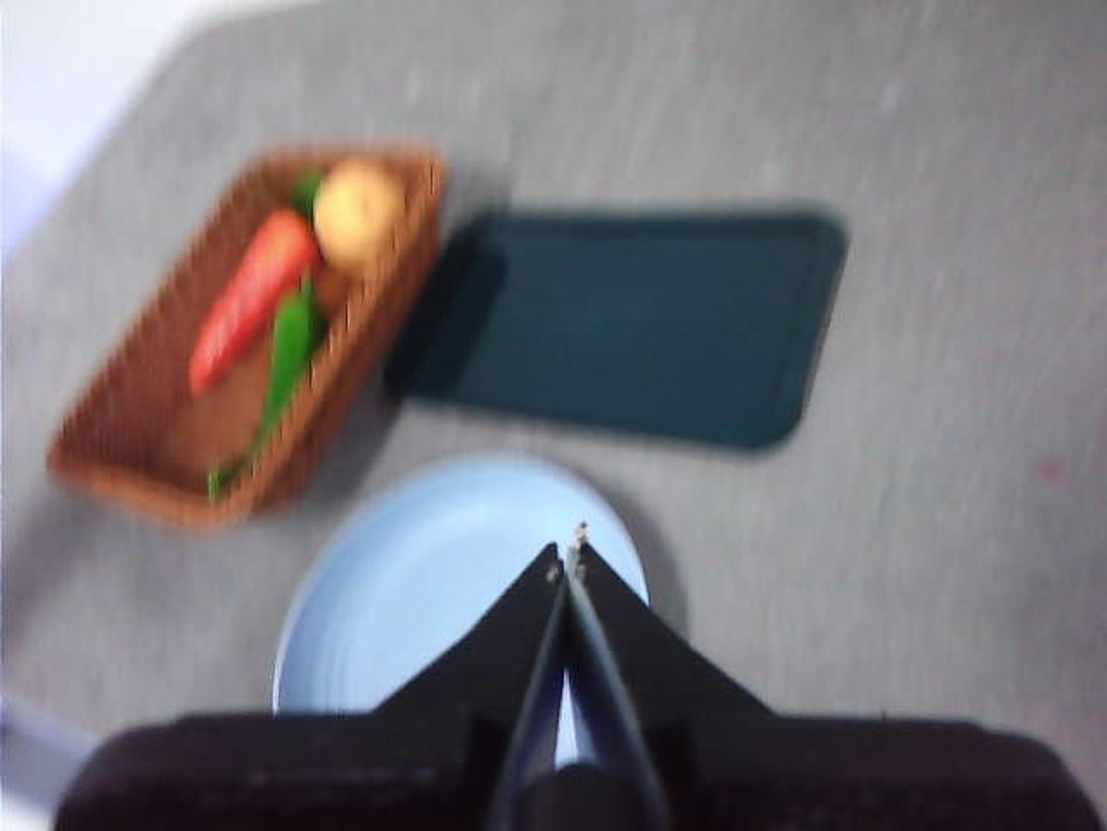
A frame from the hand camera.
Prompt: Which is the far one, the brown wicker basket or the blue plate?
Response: The brown wicker basket

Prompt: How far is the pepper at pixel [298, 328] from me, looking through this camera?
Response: 51.5cm

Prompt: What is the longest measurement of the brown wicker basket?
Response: 27.8cm

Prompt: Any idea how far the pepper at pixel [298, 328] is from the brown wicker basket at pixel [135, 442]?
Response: 14.0cm

